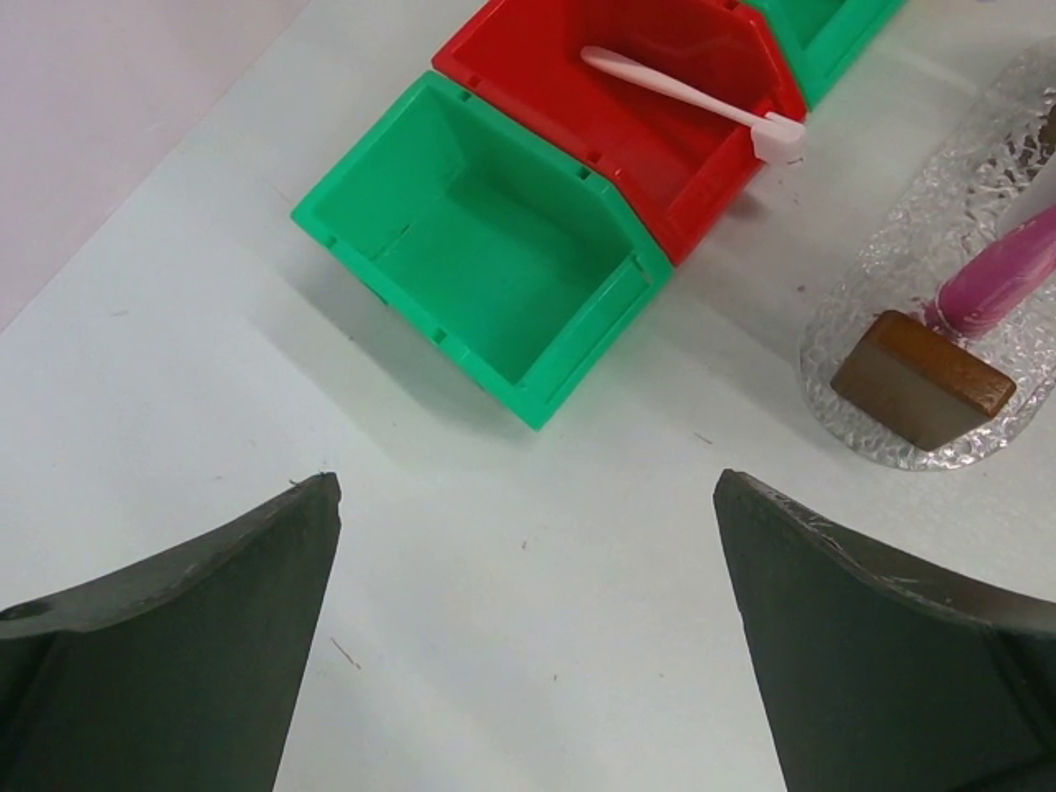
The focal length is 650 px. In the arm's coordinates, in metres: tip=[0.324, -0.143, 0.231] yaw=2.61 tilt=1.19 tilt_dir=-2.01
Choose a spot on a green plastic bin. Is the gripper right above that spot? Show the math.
Green plastic bin: at (507, 251)
Spot straight below the gripper: (624, 546)
Error right in the image: about -0.066 m
Error up in the image: about 0.190 m
Image right, in the arm's axes = (cos(yaw), sin(yaw)) = (cos(2.61), sin(2.61)) = (-0.862, 0.507)
Image up, in the arm's axes = (-sin(yaw), cos(yaw)) = (-0.507, -0.862)
Move = error right * image right + error up * image up = -0.066 * (-0.862, 0.507) + 0.190 * (-0.507, -0.862) = (-0.039, -0.197) m
Goal = tip + move = (0.324, -0.143) + (-0.039, -0.197) = (0.285, -0.340) m
Distance to move = sqrt((-0.039)^2 + (-0.197)^2) = 0.201 m
Lined up (within 0.02 m)? 0.201 >= 0.02, so no
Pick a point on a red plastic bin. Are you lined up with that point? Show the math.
Red plastic bin: at (680, 160)
Spot straight below the gripper: (624, 546)
Error right in the image: about 0.047 m
Error up in the image: about 0.239 m
Image right, in the arm's axes = (cos(yaw), sin(yaw)) = (cos(2.61), sin(2.61)) = (-0.862, 0.507)
Image up, in the arm's axes = (-sin(yaw), cos(yaw)) = (-0.507, -0.862)
Move = error right * image right + error up * image up = 0.047 * (-0.862, 0.507) + 0.239 * (-0.507, -0.862) = (-0.162, -0.182) m
Goal = tip + move = (0.324, -0.143) + (-0.162, -0.182) = (0.162, -0.325) m
Distance to move = sqrt((-0.162)^2 + (-0.182)^2) = 0.244 m
Lined up (within 0.02 m)? 0.244 >= 0.02, so no
